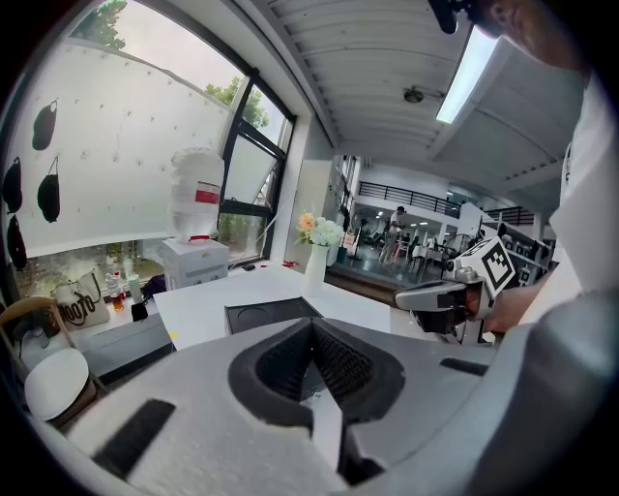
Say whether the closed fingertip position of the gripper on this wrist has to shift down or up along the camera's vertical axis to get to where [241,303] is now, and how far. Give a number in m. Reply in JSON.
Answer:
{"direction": "down", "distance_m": 0.153}

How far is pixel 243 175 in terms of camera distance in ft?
4.897

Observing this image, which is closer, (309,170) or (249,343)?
(249,343)

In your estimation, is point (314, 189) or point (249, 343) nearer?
point (249, 343)

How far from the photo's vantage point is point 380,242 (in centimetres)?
421.5

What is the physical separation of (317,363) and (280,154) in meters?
2.252

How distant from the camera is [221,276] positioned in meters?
0.789

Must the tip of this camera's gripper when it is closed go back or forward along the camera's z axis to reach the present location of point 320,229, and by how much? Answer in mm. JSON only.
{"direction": "forward", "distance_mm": 433}

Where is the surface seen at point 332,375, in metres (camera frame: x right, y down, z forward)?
(0.014, 0.080, 0.073)

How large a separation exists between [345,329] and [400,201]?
17.775ft

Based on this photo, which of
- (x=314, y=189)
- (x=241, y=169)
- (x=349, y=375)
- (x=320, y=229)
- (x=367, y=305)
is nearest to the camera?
(x=349, y=375)

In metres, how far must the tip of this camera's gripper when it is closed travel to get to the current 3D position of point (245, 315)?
0.312

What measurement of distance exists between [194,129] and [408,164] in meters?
3.395

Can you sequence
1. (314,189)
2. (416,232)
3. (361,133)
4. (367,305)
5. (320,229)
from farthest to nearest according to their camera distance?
(416,232) > (361,133) > (314,189) > (367,305) > (320,229)

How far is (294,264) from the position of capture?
189.3 cm

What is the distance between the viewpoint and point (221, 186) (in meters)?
0.707

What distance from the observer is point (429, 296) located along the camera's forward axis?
0.529 ft

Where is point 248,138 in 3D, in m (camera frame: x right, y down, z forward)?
(-0.664, -1.182, 1.307)

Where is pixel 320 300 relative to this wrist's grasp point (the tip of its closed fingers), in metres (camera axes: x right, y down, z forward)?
(0.042, 0.186, 0.510)

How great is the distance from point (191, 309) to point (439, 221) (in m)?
5.883

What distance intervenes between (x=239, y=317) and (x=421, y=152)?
3.548 metres

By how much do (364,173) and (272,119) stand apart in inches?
162.57

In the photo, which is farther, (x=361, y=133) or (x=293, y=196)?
(x=361, y=133)

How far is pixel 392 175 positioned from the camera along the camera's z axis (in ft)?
14.373

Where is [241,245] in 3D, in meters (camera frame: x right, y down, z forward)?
(-0.922, -0.014, 1.881)

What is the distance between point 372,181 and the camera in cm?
465.2

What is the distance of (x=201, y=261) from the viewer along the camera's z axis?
0.641 metres
